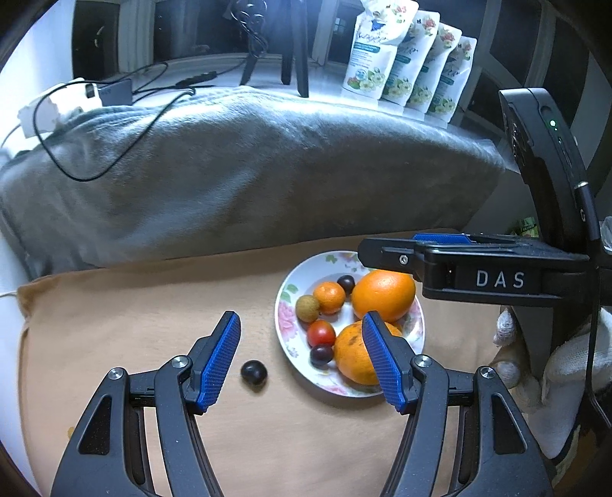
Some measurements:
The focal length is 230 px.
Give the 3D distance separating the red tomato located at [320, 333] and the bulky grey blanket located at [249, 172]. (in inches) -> 6.9 inches
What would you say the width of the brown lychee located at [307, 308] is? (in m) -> 0.026 metres
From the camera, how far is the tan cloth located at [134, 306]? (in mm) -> 235 millimetres
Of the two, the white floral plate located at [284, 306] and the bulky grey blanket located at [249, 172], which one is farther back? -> the white floral plate
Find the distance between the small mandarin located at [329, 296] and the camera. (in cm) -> 25.6 centimetres
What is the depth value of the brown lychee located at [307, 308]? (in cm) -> 24.1 centimetres
